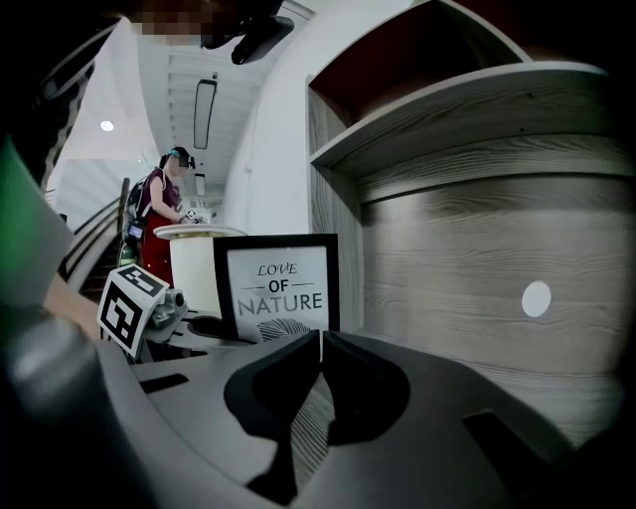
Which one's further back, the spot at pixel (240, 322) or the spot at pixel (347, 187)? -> spot at pixel (347, 187)
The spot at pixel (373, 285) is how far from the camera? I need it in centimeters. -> 31.7
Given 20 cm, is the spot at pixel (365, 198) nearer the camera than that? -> No
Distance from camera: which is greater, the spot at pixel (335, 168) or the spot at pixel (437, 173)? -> spot at pixel (335, 168)
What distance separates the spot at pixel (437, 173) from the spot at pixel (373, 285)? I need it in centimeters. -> 25.1
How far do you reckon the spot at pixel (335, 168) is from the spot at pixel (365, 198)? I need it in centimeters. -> 9.3
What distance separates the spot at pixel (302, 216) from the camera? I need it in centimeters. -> 52.1
